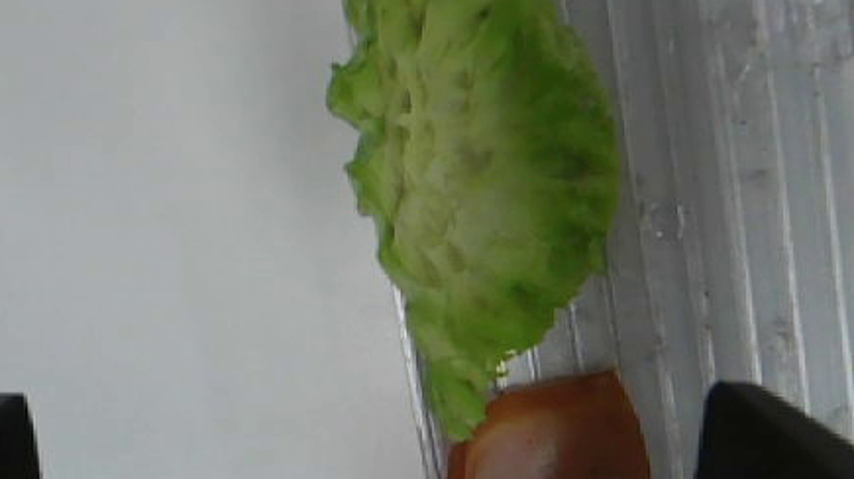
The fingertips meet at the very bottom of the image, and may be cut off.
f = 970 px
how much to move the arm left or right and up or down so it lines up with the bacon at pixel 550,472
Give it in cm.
5.1 centimetres to the right; 8.6 centimetres down.

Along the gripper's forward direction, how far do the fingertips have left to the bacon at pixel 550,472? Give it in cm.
11.3 centimetres.

